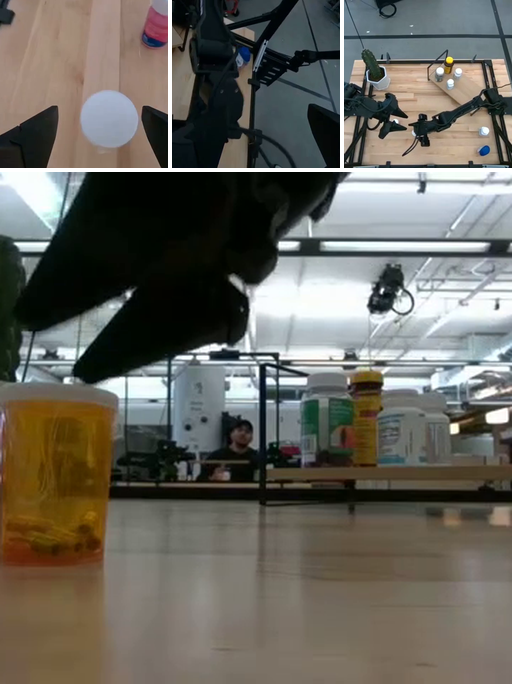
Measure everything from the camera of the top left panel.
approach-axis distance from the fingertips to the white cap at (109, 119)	0.8 centimeters
